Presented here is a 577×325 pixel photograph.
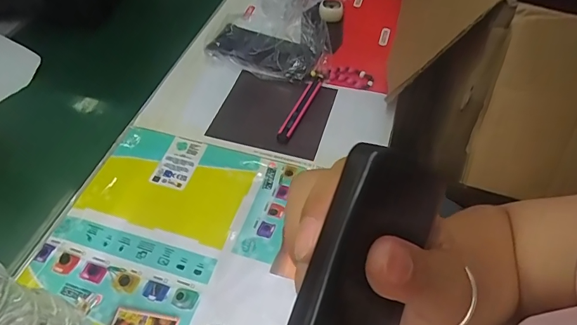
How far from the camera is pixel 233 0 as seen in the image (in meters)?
0.719

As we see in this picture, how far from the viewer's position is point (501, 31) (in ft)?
1.433

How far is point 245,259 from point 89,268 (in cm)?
15.9

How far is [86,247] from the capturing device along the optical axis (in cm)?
43.3

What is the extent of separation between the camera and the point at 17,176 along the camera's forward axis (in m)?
0.655

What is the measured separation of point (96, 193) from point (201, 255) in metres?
0.152

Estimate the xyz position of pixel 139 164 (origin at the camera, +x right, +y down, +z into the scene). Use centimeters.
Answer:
(-18.4, 0.3, 50.6)

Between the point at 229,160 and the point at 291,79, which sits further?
the point at 291,79

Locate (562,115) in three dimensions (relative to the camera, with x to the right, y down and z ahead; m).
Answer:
(0.279, -0.048, 0.420)

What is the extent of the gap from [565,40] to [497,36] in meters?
0.072

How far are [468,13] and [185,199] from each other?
468mm

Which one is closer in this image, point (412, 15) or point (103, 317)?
point (103, 317)

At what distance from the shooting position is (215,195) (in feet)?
1.577

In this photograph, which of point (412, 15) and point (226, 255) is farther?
point (412, 15)

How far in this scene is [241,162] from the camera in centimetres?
50.5

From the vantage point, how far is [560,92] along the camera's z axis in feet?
1.338

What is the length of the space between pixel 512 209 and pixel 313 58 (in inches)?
13.84

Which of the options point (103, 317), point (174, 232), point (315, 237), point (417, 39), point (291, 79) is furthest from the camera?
point (417, 39)

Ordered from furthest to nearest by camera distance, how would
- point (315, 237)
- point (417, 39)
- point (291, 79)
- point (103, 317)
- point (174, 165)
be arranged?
point (417, 39)
point (291, 79)
point (174, 165)
point (103, 317)
point (315, 237)

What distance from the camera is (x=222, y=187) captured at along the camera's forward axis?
1.600 ft

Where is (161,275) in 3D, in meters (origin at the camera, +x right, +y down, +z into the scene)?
(-0.129, 0.114, 0.417)

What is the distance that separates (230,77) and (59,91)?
12.92 inches

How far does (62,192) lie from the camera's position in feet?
2.306
